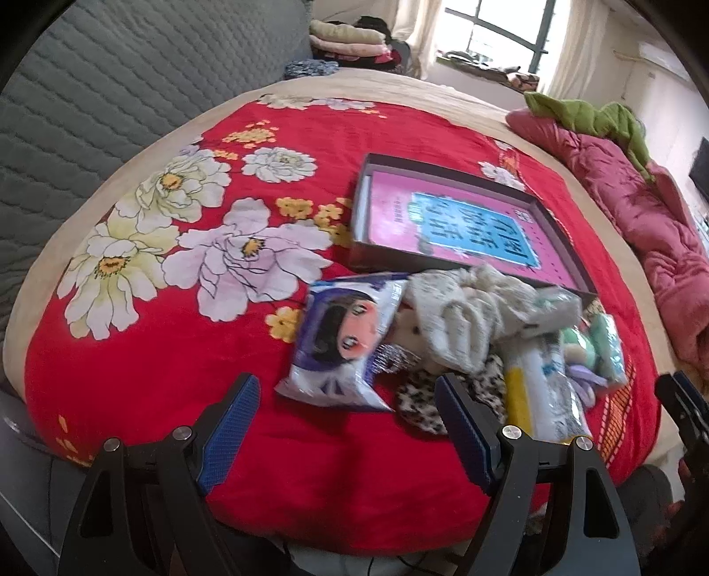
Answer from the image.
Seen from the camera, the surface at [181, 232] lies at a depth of 246 millimeters.
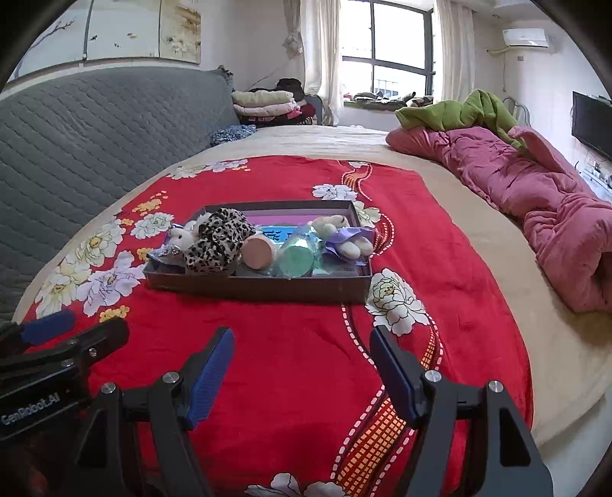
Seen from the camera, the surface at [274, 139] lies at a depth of 1132 millimeters.
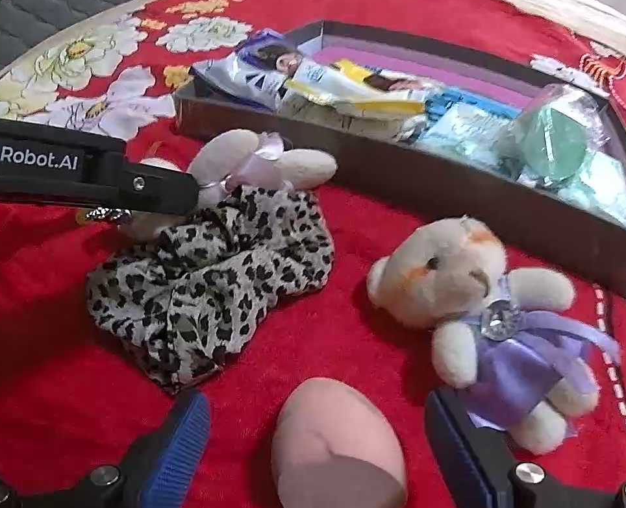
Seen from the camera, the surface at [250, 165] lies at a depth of 169 millimeters.
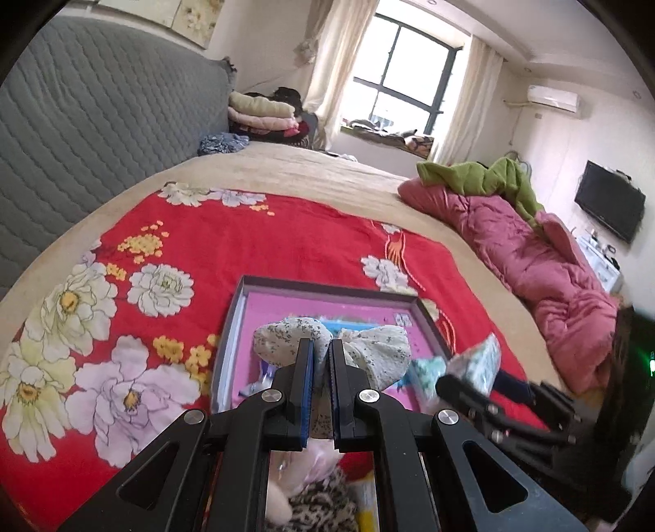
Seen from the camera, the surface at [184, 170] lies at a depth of 744 millimeters.
